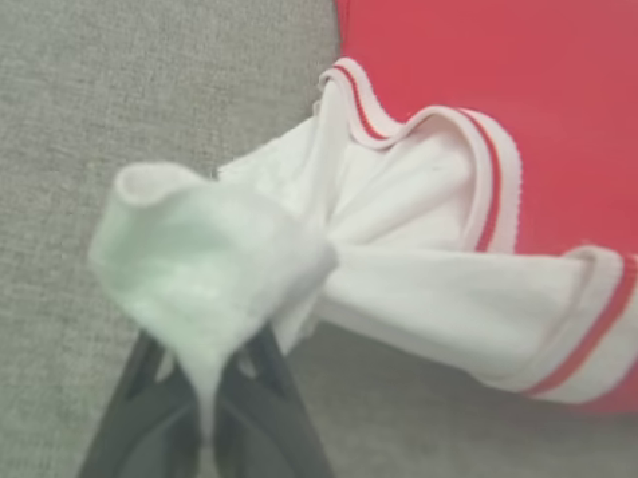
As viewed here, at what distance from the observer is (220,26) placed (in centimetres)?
21.8

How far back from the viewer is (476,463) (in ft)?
0.497

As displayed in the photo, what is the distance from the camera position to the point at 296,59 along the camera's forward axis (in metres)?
0.219

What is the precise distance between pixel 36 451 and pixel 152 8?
151 mm

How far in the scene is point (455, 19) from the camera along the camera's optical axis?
0.862 feet

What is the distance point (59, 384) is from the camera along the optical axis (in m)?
0.127

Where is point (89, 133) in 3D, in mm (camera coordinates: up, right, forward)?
(28, -61, 168)

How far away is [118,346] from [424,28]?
0.173 meters

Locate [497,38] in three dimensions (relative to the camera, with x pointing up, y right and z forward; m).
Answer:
(0.077, 0.067, 0.263)

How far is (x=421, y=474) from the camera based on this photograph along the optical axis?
146 mm

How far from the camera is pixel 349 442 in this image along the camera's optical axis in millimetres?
143

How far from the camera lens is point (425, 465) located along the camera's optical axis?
0.147 metres

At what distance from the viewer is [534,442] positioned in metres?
0.160

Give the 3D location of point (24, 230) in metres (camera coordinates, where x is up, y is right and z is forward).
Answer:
(0.002, -0.068, 0.144)

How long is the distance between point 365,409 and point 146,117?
0.097 meters
